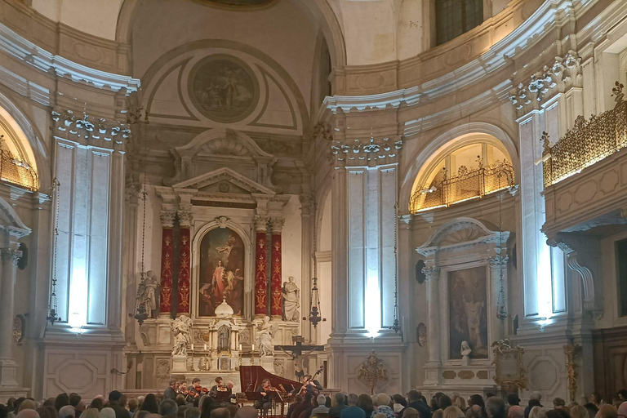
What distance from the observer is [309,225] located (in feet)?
94.6

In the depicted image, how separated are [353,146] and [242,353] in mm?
8005

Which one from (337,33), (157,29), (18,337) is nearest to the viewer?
(18,337)

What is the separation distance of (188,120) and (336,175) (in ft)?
24.8

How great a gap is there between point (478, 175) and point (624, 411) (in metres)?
13.1

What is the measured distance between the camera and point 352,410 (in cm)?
845

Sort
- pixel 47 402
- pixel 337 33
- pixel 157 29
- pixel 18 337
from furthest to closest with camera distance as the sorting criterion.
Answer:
pixel 157 29
pixel 337 33
pixel 18 337
pixel 47 402

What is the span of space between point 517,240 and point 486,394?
3.57 meters

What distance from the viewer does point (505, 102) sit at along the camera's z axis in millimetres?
19641

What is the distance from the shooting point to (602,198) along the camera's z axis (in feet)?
42.1

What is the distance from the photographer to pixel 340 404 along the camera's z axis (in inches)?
414

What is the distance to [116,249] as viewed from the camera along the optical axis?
21.3 metres

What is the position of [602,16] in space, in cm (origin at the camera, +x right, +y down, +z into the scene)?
(548, -364, 1574)

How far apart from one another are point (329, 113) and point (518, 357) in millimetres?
9617

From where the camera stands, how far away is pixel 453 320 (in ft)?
68.6

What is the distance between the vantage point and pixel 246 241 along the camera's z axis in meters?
28.0

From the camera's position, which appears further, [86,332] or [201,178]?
[201,178]

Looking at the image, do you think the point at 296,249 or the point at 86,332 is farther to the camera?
the point at 296,249

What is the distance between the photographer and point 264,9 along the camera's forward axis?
28.7 meters

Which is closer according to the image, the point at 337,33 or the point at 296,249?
the point at 337,33

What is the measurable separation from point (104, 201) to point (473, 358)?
10069 millimetres

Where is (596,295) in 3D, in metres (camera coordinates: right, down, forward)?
(5.32, 1.62, 15.61)

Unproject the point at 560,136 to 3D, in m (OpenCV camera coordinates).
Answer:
(5.00, -1.46, 16.81)
